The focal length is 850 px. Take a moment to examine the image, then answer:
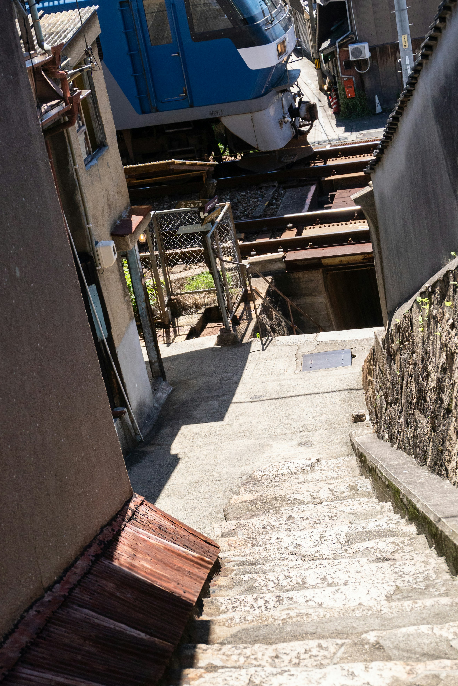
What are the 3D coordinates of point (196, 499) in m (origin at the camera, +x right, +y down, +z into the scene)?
(-0.33, 1.61, 8.66)

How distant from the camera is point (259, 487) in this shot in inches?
304

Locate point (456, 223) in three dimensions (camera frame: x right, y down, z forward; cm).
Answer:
(136, -72, 503)

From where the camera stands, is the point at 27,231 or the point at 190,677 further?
the point at 27,231

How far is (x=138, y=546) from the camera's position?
4.20 m

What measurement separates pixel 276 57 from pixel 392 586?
625 inches

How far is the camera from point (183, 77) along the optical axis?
1769 cm

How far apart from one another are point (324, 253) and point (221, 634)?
12.0 metres

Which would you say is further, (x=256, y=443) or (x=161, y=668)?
(x=256, y=443)

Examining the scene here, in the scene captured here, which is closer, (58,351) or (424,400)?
(58,351)

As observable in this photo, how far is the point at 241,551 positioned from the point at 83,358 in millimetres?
1649

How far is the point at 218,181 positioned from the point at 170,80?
8.46 feet

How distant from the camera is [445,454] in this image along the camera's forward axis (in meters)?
5.06

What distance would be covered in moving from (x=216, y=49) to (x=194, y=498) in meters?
11.5

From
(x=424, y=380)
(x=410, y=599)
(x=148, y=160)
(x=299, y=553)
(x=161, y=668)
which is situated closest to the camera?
(x=161, y=668)

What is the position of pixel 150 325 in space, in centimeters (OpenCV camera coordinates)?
(-110, -24, 1193)

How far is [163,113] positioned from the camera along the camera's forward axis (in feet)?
59.3

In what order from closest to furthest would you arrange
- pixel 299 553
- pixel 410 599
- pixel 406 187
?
1. pixel 410 599
2. pixel 299 553
3. pixel 406 187

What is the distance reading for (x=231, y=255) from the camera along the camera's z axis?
14.6 meters

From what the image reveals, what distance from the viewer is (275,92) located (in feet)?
61.4

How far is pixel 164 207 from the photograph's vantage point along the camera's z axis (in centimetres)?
1762

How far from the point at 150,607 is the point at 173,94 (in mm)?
15691

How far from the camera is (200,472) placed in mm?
9345
